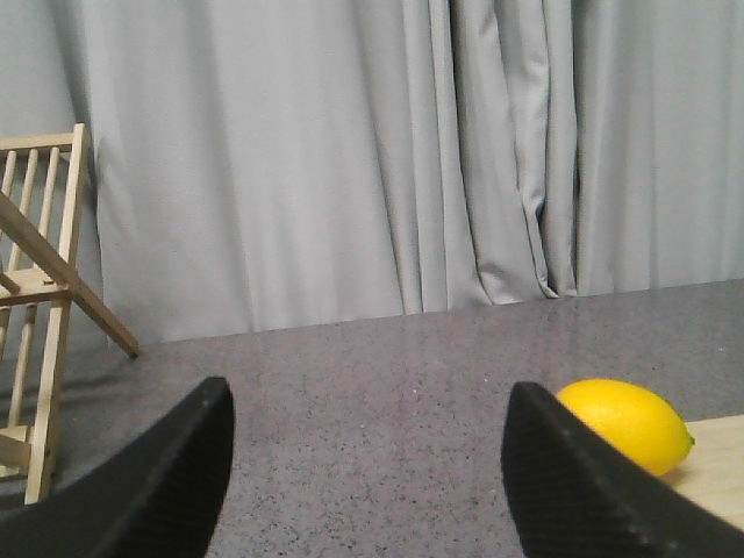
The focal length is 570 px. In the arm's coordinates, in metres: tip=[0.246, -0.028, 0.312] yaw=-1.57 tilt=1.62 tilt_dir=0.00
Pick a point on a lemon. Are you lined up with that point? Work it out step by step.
Lemon: pixel (626, 413)
Going straight down, the gripper lands: below the picture
Error right in the picture ≈ 0.146 m
Error up in the picture ≈ 0.209 m
Picture right, in the arm's axes = (cos(yaw), sin(yaw)) = (cos(-1.57), sin(-1.57)) = (0.001, -1.000)
Picture up, in the arm's axes = (-sin(yaw), cos(yaw)) = (1.000, 0.001)
Move = error right · picture right + error up · picture up = 0.146 · (0.001, -1.000) + 0.209 · (1.000, 0.001) = (0.209, -0.146) m
New position = tip + move = (0.246, -0.028) + (0.209, -0.146) = (0.455, -0.174) m
Length of the move = √(0.209² + (-0.146)²) = 0.255 m
Lined up (within 0.02 m)? 0.255 ≥ 0.02, so no
